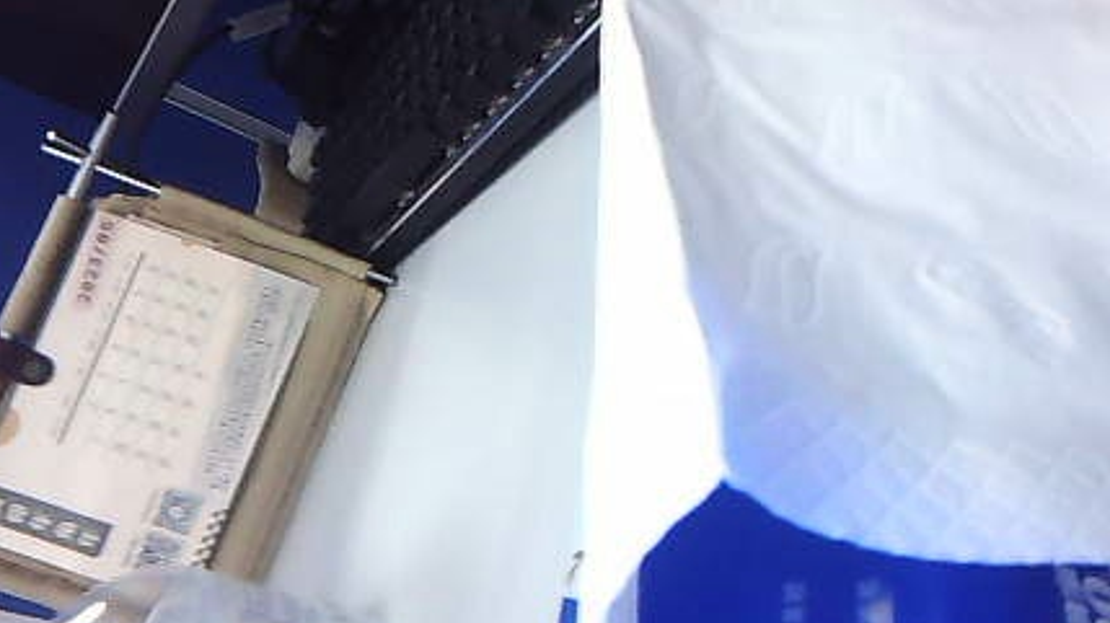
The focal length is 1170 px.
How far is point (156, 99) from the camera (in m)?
0.601
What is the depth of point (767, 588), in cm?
15.9
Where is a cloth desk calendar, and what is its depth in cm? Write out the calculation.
Position in the image: (200, 332)
Edges: (60, 602), (226, 209)
Size in the image = sqrt((226 - 60)**2 + (602 - 209)**2) = 427 px
Physical size ~ 19.6 cm
Distance from the camera = focal length * physical size / size in the image = 1170 * 19.6 / 427 = 53.7 cm
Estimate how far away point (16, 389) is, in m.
0.557
